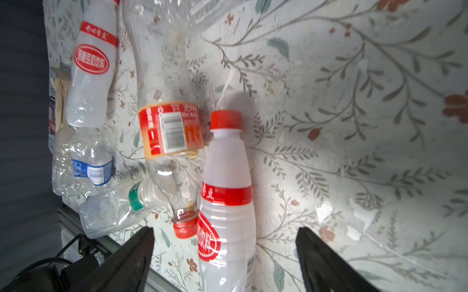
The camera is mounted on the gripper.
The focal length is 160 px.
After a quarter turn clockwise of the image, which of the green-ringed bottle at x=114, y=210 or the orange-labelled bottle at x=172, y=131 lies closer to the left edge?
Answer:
the green-ringed bottle
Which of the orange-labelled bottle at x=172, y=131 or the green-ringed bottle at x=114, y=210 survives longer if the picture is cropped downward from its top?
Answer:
the green-ringed bottle
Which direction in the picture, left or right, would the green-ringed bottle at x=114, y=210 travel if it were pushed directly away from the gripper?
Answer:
left
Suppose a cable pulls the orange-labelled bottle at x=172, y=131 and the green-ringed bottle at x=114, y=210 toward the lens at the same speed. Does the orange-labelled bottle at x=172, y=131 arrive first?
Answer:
yes
